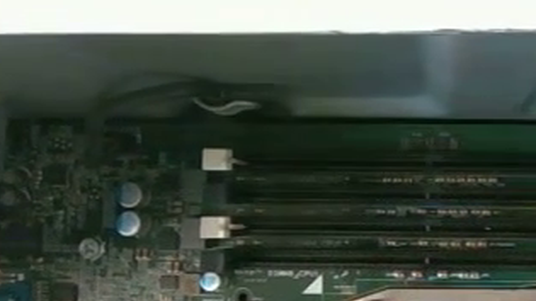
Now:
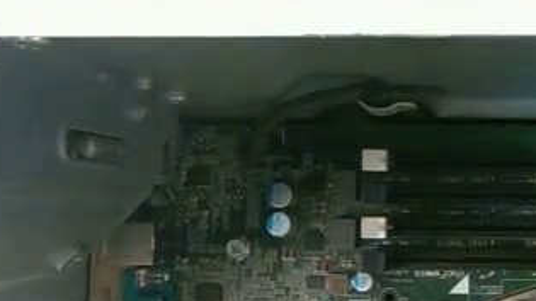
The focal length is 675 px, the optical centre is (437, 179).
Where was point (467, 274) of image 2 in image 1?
[320, 274]
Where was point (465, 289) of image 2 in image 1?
[318, 290]
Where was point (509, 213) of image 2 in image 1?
[362, 213]
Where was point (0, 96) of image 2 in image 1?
out of view
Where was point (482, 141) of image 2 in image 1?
[336, 141]
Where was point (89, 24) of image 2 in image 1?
out of view
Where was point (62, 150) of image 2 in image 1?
out of view
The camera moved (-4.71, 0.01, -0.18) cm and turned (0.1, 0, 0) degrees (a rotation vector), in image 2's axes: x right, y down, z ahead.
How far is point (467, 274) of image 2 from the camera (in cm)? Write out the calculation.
Same point in image 1: (320, 274)
Lens distortion: small
Without the rotation = (320, 274) rotated by (-0.1, 0, 0) degrees = (320, 275)
Shift in x = 320 - 467 = -147 px
Pixels from centre = 320 - 437 = -117 px
Depth = (focal length * move right - pixels from centre * move ahead) / shift = (675 * (-4.71) - (-117) * (-0.18)) / (-147) = (-3179.25 - 21.06) / (-147) = -3200.31 / (-147) = 21.8 cm
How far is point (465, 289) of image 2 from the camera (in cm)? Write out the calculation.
Same point in image 1: (318, 290)
Lens distortion: small
Without the rotation = (318, 290) rotated by (-0.1, 0, 0) degrees = (318, 291)
Shift in x = 318 - 465 = -147 px
Pixels from centre = 318 - 437 = -119 px
Depth = (focal length * move right - pixels from centre * move ahead) / shift = (675 * (-4.71) - (-119) * (-0.18)) / (-147) = (-3179.25 - 21.42) / (-147) = -3200.67 / (-147) = 21.8 cm
